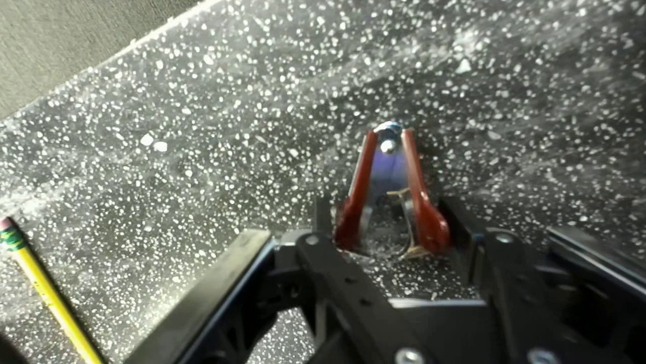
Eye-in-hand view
Roughly how far is pixel 595,49 from pixel 558,287 in the actual scene? About 10.4 cm.
Next, the distance between pixel 482,74 and pixel 490,332. About 10.6 cm.
How far away does pixel 236,112 sit from the point where this was shot? About 16.8 cm.
